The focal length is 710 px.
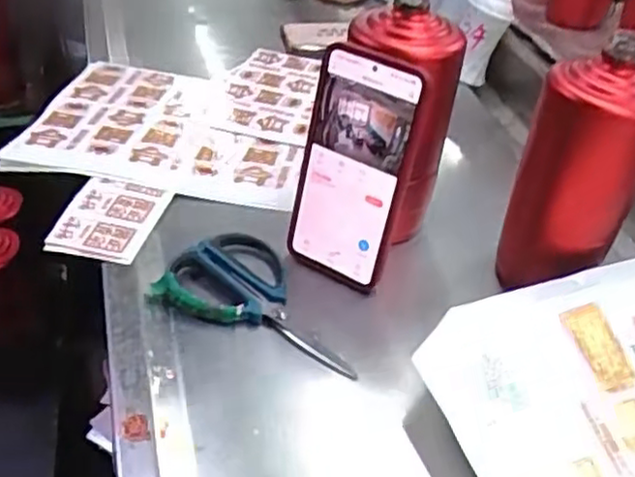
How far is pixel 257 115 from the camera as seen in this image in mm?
755

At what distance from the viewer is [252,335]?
0.50 metres

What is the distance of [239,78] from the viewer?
32.34 inches

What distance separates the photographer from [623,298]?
489 millimetres

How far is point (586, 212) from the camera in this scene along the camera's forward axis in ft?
1.66

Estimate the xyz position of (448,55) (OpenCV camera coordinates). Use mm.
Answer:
(95, -133, 515)

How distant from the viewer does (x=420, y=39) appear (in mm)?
506

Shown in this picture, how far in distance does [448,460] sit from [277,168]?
342 millimetres

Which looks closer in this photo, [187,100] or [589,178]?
[589,178]

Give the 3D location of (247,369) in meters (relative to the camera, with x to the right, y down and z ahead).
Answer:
(-0.047, 0.088, 0.471)

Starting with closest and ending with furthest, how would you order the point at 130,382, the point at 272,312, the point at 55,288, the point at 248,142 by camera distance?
the point at 130,382
the point at 272,312
the point at 248,142
the point at 55,288

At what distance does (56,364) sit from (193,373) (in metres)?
0.57

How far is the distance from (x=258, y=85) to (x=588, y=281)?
1.499ft

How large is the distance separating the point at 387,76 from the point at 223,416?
24.9 centimetres

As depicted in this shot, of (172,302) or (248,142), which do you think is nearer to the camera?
(172,302)

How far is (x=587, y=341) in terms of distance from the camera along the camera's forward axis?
1.536 feet

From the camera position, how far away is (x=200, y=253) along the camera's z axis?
0.55 m

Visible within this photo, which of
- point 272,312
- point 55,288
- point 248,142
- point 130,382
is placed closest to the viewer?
point 130,382

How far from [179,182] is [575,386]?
0.37 m

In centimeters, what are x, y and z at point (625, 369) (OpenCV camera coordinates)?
(20.4, 8.7, 45.8)

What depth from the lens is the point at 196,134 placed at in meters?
0.70

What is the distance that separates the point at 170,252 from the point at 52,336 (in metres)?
0.49
